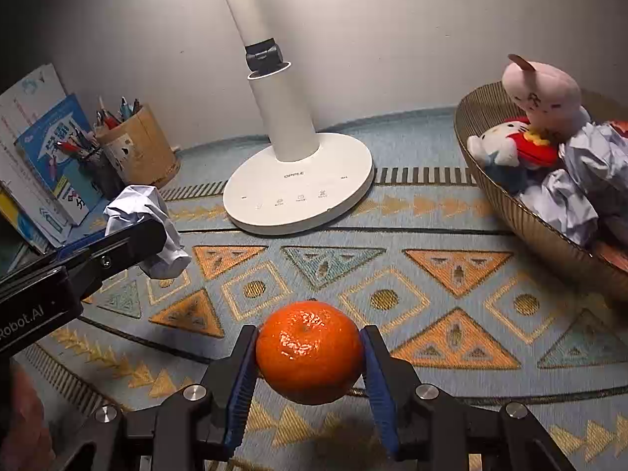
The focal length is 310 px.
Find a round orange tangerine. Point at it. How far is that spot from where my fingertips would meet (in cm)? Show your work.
Where the fingertips would meet: at (309, 340), depth ≈ 12.9 cm
Round orange tangerine: at (309, 350), depth ≈ 9.7 cm
Forward = object depth - fingertip depth = 9.7 - 12.9 = -3.2 cm
Right of the fingertips ≈ 0.0 cm
Down from the fingertips ≈ -0.6 cm
Straight-line distance = √(forward² + right² + down²) = √((-3.2)² + 0.0² + (-0.6)²) = 3.3 cm
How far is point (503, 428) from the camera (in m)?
0.06
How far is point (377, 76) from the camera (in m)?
0.29
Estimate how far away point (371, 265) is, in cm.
22.1
